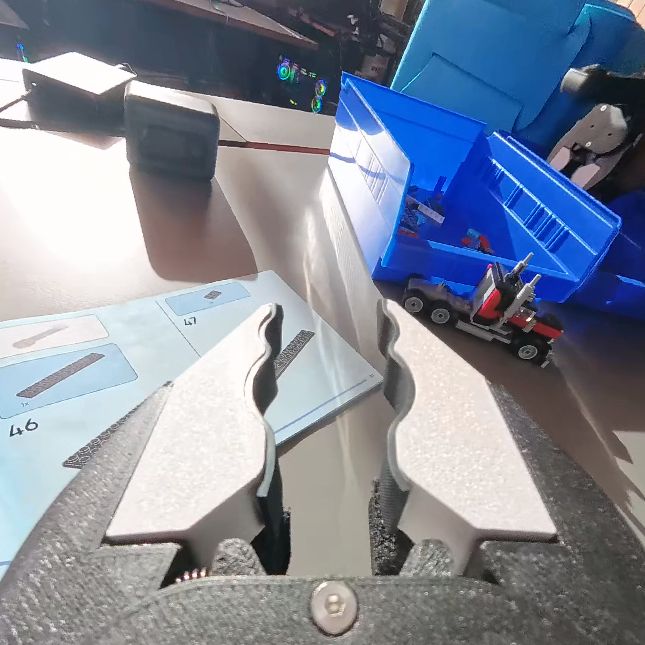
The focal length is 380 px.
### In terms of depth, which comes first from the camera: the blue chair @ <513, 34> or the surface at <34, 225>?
surface at <34, 225>

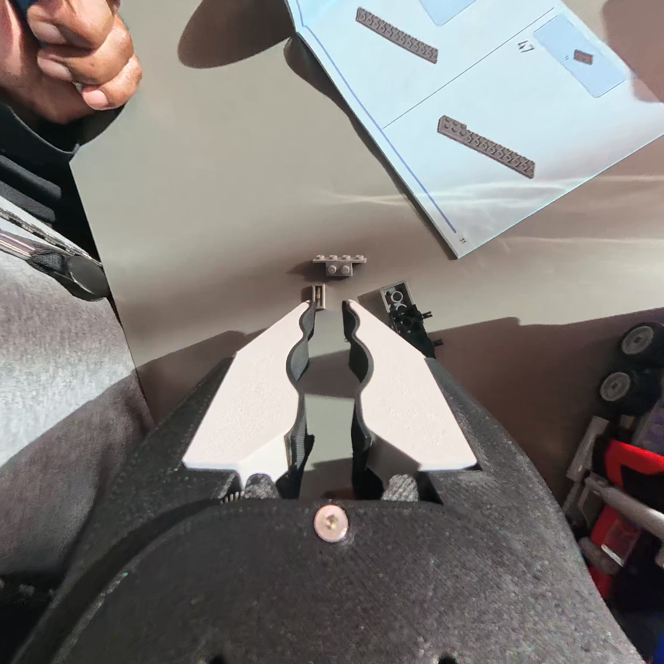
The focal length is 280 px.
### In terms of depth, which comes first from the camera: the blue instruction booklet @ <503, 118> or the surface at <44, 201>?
blue instruction booklet @ <503, 118>

